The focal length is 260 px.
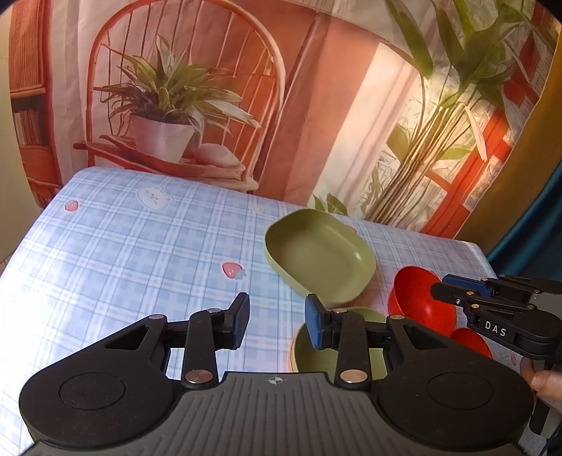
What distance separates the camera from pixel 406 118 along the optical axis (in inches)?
15.90

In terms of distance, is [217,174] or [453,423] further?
[217,174]

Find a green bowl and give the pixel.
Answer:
(305, 350)

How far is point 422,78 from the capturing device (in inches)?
13.48

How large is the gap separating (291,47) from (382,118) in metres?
0.202

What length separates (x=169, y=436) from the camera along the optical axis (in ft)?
0.123

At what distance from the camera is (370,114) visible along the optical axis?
0.410 m

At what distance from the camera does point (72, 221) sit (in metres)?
0.288

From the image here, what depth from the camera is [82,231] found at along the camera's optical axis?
0.284 m

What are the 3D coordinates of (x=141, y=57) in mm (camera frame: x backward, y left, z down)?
(-337, 239, -317)

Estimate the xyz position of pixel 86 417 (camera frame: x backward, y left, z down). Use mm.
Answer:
(-35, 42, 40)

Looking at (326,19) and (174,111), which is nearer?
(326,19)

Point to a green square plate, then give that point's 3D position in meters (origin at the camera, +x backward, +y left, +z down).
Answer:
[319,254], at (-0.376, -0.062, 0.026)

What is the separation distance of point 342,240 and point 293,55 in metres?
0.305

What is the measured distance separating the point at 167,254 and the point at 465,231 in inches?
26.77

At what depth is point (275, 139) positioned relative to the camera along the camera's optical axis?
0.465 meters

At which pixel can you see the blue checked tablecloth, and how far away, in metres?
[123, 252], 0.286 metres

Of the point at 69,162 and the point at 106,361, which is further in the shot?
the point at 69,162

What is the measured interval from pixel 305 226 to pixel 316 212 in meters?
0.028

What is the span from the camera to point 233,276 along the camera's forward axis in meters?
0.313

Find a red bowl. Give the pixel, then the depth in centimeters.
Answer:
(419, 301), 34.4 centimeters
